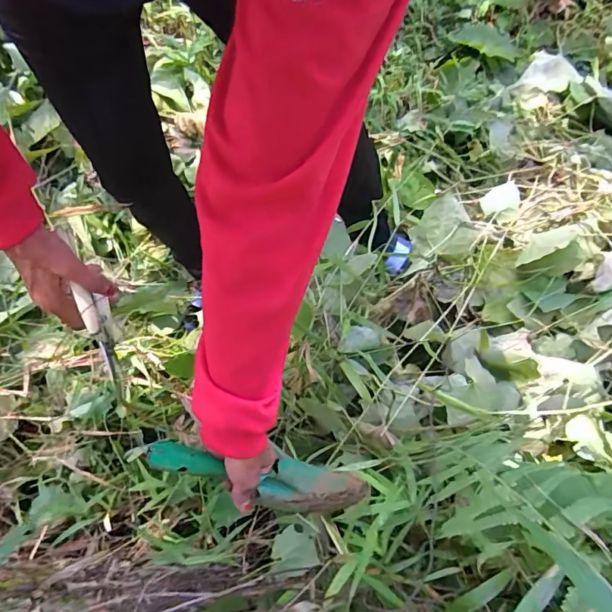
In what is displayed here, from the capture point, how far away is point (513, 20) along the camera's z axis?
3.439ft

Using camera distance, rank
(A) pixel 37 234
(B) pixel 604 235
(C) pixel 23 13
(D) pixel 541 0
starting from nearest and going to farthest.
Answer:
1. (A) pixel 37 234
2. (C) pixel 23 13
3. (B) pixel 604 235
4. (D) pixel 541 0

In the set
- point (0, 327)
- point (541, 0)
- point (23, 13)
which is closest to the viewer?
point (23, 13)

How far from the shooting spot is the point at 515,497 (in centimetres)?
34.5

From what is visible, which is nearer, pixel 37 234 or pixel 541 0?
pixel 37 234

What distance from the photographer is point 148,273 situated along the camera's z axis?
94.0 centimetres

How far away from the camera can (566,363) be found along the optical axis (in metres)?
0.556

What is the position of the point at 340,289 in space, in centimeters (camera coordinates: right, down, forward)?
(4.6, -2.2, 61.0)

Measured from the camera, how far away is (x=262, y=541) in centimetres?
50.0

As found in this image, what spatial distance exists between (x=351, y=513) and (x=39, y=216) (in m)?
0.471

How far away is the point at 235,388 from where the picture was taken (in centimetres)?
37.6

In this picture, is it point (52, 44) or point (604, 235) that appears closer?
point (52, 44)

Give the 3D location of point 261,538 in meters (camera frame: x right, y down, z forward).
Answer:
(-0.049, 0.255, 0.504)

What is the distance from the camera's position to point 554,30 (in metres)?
1.030

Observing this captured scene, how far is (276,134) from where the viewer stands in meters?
0.241

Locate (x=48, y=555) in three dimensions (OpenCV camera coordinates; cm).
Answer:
(-35.5, 34.5, 63.6)

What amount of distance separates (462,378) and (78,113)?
556 mm

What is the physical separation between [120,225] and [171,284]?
0.555ft

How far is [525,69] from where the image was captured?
99.8cm

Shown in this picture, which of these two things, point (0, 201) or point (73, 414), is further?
point (73, 414)

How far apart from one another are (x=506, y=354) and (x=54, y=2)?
67.9cm

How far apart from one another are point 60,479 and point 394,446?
1.750ft

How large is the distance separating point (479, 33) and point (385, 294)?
0.720 m
